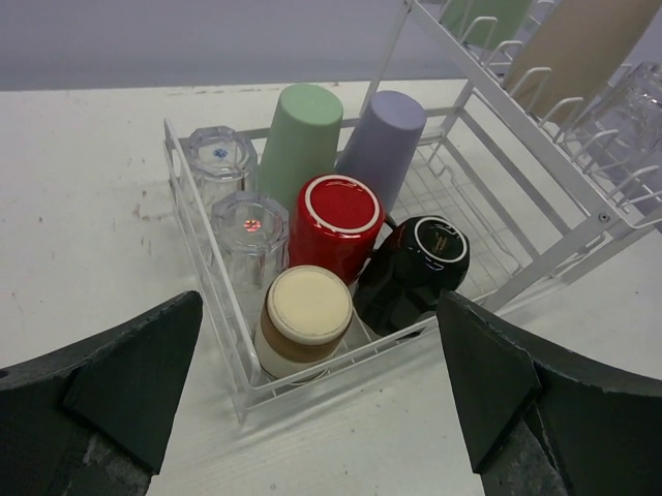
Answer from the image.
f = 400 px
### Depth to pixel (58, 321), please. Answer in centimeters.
36.9 centimeters

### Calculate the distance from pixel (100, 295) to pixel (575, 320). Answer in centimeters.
57.0 centimeters

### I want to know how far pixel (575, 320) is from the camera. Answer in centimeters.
53.3 centimeters

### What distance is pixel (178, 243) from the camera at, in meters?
0.447 meters

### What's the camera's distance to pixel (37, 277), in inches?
15.2 inches

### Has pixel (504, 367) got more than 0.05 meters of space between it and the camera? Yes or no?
yes

